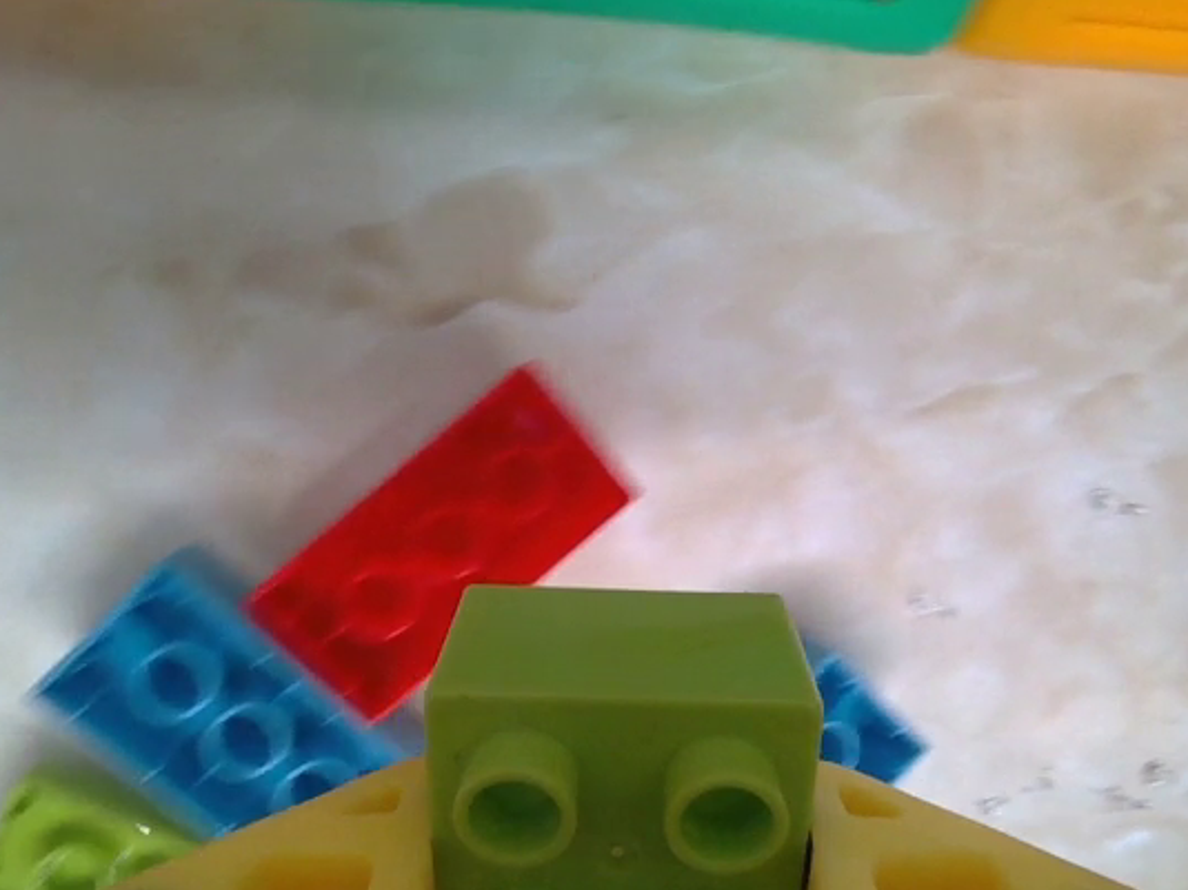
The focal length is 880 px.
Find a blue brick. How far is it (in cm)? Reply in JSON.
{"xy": [192, 698], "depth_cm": 15.1}
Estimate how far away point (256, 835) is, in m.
0.073
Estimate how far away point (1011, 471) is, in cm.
20.1
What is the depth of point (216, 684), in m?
0.150
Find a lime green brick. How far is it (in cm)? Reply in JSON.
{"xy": [620, 740], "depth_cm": 7.2}
